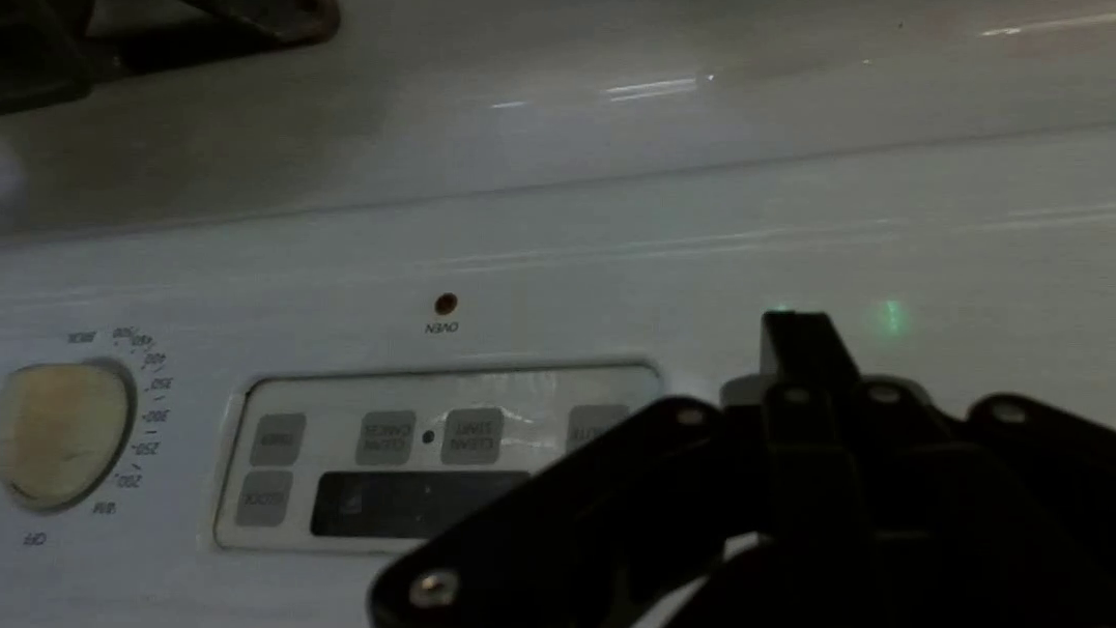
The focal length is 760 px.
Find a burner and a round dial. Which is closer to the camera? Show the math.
Burner: at (67, 46), depth ≈ 28.9 cm
Round dial: at (63, 401), depth ≈ 25.3 cm
Depths: 25.3 < 28.9
Closer to the camera: round dial
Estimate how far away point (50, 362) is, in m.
0.276
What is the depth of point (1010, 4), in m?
0.294
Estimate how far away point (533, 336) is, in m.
0.228
